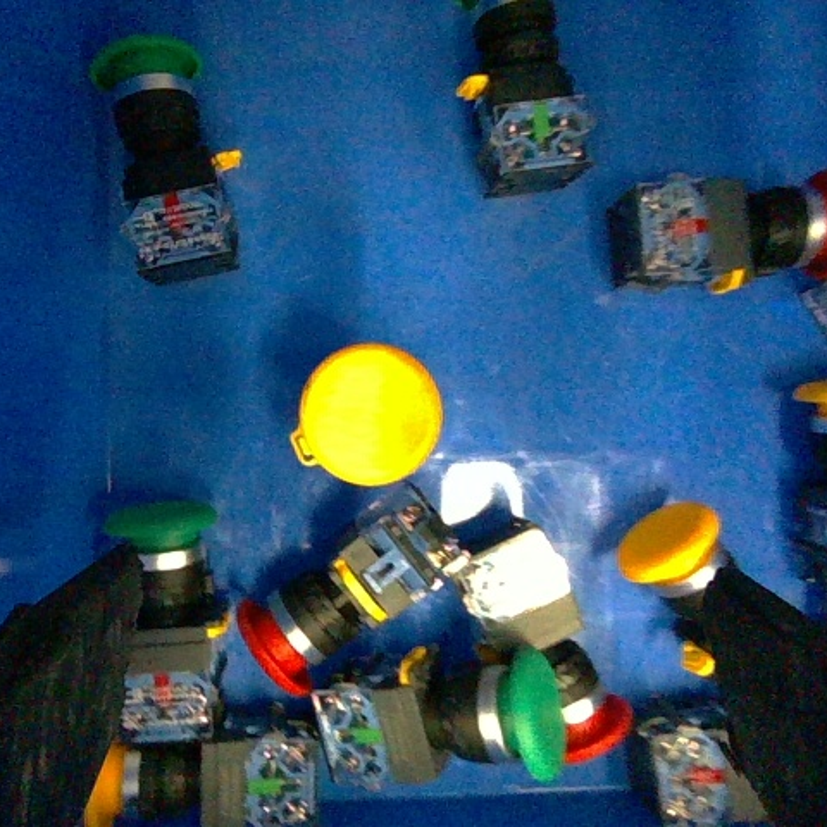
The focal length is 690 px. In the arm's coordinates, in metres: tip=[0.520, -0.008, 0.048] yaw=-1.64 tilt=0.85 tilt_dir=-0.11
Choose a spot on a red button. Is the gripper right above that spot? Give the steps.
Red button: pixel (324, 614)
Where the gripper would land: (357, 614)
Error right in the picture ≈ -0.010 m
Error up in the picture ≈ 0.000 m
Picture right, in the arm's axes = (cos(yaw), sin(yaw)) = (cos(-1.64), sin(-1.64)) = (-0.069, -0.998)
Picture up, in the arm's axes = (-sin(yaw), cos(yaw)) = (0.998, -0.069)
Move = error right × picture right + error up × picture up = -0.010 × (-0.069, -0.998) + 0.000 × (0.998, -0.069) = (0.001, 0.010) m
Goal = tip + move = (0.520, -0.008) + (0.001, 0.010) = (0.521, 0.002) m
Distance to move = √(0.001² + 0.010²) = 0.010 m
Lined up (within 0.02 m)? 0.010 < 0.02, so yes
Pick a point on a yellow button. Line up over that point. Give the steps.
Yellow button: pixel (371, 416)
Where the gripper would land: (357, 614)
Error right in the picture ≈ -0.001 m
Error up in the picture ≈ 0.048 m
Picture right, in the arm's axes = (cos(yaw), sin(yaw)) = (cos(-1.64), sin(-1.64)) = (-0.069, -0.998)
Picture up, in the arm's axes = (-sin(yaw), cos(yaw)) = (0.998, -0.069)
Move = error right × picture right + error up × picture up = -0.001 × (-0.069, -0.998) + 0.048 × (0.998, -0.069) = (0.048, -0.002) m
Goal = tip + move = (0.520, -0.008) + (0.048, -0.002) = (0.568, -0.010) m
Distance to move = √(0.048² + (-0.002)²) = 0.048 m
Lined up already (within 0.02 m)? 0.048 ≥ 0.02, so no
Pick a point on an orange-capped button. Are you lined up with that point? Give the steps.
Orange-capped button: pixel (669, 545)
Where the gripper would land: (357, 614)
Error right in the picture ≈ 0.104 m
Error up in the picture ≈ 0.025 m
Picture right, in the arm's axes = (cos(yaw), sin(yaw)) = (cos(-1.64), sin(-1.64)) = (-0.069, -0.998)
Picture up, in the arm's axes = (-sin(yaw), cos(yaw)) = (0.998, -0.069)
Move = error right × picture right + error up × picture up = 0.104 × (-0.069, -0.998) + 0.025 × (0.998, -0.069) = (0.018, -0.106) m
Goal = tip + move = (0.520, -0.008) + (0.018, -0.106) = (0.538, -0.114) m
Distance to move = √(0.018² + (-0.106)²) = 0.108 m
Lined up (within 0.02 m)? 0.108 ≥ 0.02, so no
